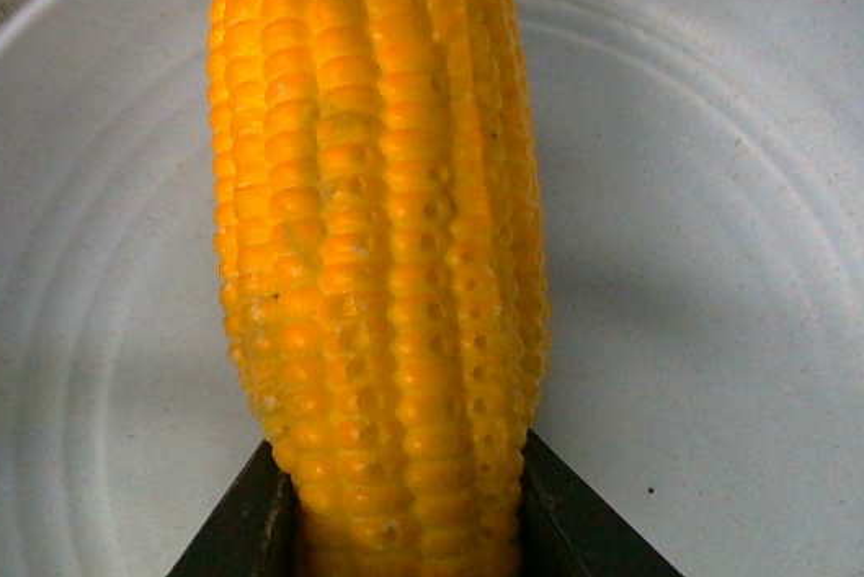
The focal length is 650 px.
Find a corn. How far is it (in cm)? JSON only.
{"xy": [381, 219], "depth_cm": 7.8}
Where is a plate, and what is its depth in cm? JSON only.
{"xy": [40, 425], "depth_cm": 12.2}
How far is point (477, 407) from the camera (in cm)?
7.9
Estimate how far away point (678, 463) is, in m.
0.131
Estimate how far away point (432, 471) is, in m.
0.076
